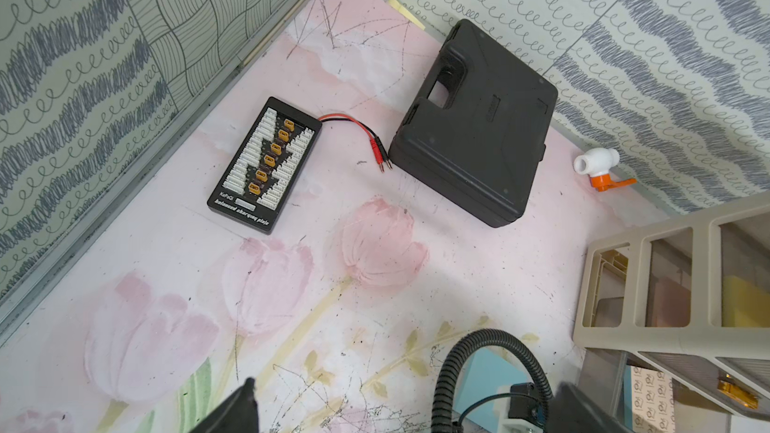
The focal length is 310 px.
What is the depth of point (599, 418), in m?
0.076
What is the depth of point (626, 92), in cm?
49.0
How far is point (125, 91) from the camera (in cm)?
30.5
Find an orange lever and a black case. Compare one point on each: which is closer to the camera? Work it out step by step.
Orange lever: pixel (603, 183), depth: about 52.7 cm
Black case: pixel (472, 146), depth: about 39.5 cm
Comparison: 39.5 < 52.7
Closer: black case
